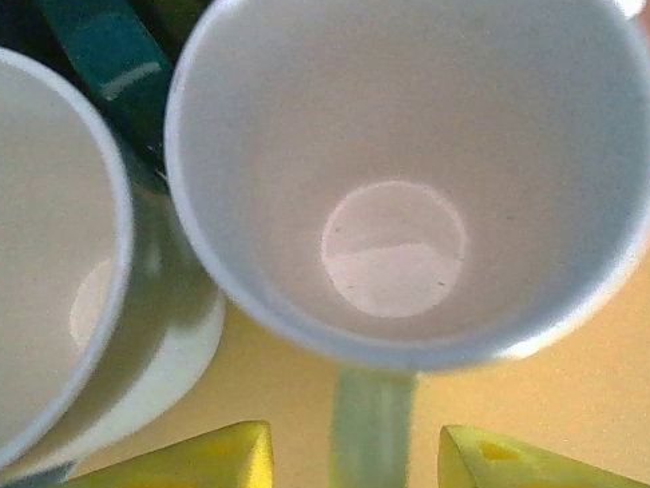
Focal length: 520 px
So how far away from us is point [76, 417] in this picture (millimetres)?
88 mm
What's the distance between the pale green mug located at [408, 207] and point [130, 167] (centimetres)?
10.5 cm
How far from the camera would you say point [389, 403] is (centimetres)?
8.7 cm
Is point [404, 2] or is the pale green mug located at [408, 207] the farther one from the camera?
The pale green mug located at [408, 207]
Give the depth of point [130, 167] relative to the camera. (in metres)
0.093 m
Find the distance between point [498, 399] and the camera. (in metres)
0.169 m
